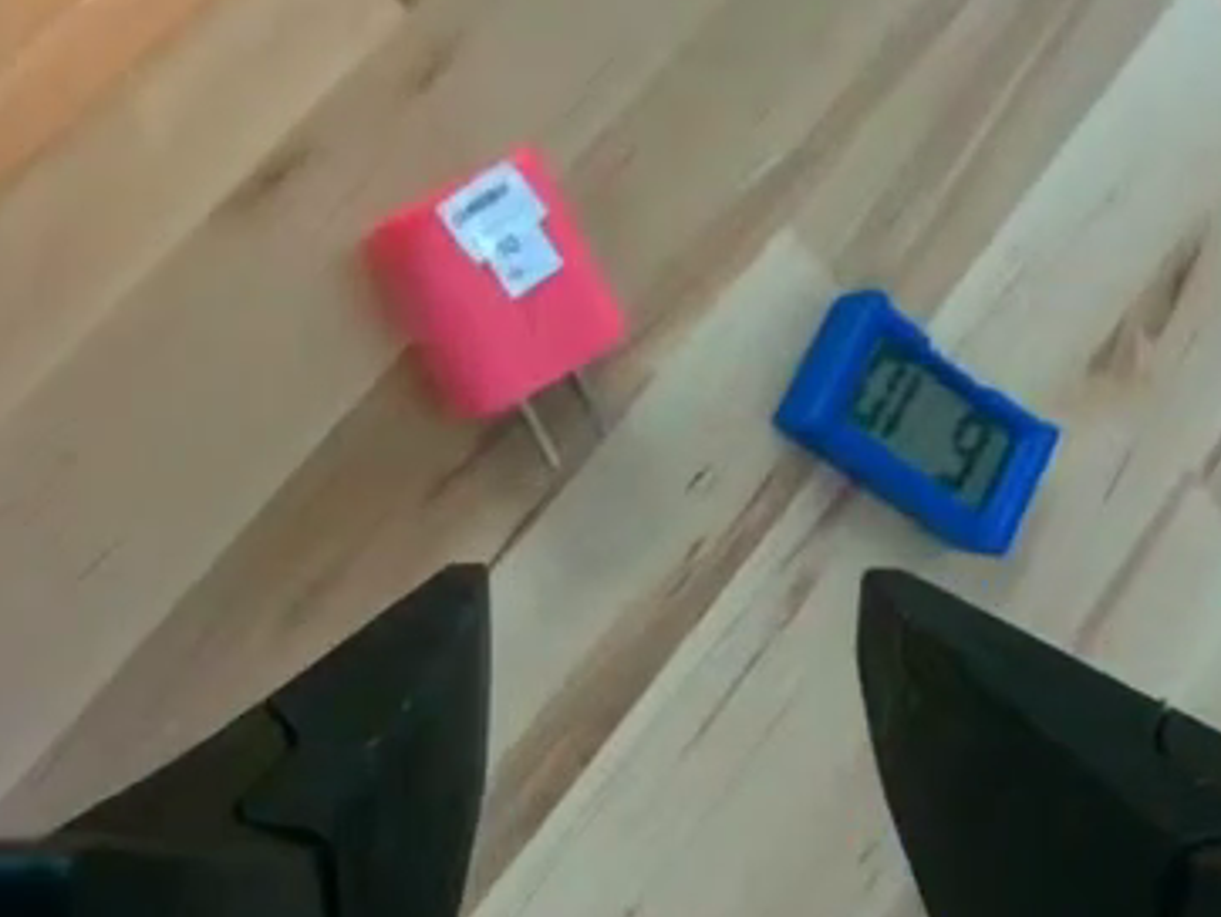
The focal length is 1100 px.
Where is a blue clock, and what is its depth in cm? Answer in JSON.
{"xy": [922, 426], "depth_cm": 24.8}
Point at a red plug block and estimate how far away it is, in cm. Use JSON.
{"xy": [497, 281], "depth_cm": 18.8}
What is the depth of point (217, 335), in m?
0.204
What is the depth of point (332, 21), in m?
0.210
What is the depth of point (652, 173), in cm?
23.4
